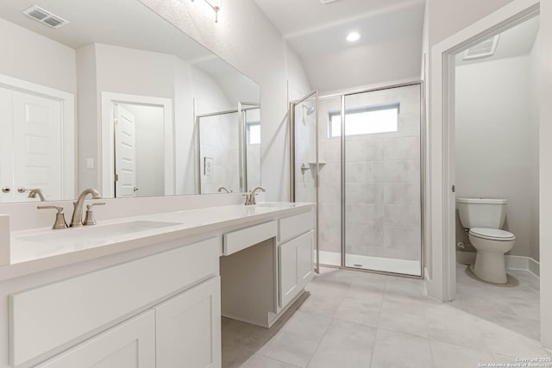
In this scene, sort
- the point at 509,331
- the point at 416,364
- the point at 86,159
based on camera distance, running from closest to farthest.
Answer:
the point at 86,159
the point at 416,364
the point at 509,331

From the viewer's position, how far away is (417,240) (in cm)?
290

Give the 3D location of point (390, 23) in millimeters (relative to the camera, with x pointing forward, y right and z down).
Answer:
(2629, 1137, -1597)

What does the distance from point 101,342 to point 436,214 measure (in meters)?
2.22

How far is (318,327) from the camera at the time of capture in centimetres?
168

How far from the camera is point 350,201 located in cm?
317

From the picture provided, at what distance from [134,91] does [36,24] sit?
411 mm

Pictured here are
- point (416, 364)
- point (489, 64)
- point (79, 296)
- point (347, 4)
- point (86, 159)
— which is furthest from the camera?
point (489, 64)

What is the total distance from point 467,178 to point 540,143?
1.66 metres

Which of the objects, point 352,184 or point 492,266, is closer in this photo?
point 492,266

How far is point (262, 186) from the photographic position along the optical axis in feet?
7.88

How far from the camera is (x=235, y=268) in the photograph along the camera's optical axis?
1.80 metres

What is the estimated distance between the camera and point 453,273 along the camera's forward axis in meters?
2.08

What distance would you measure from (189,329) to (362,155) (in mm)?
2679

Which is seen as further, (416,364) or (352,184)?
(352,184)

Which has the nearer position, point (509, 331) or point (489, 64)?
point (509, 331)

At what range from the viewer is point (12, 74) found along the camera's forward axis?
90cm

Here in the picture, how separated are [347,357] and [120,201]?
1.39 m

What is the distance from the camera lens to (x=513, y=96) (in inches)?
109

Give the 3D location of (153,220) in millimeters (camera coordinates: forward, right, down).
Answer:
(1231, -569, 169)

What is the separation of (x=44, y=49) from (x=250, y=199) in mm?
1458

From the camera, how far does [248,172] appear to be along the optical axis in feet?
7.36

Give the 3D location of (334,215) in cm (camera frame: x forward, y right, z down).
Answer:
(327, 72, 39)
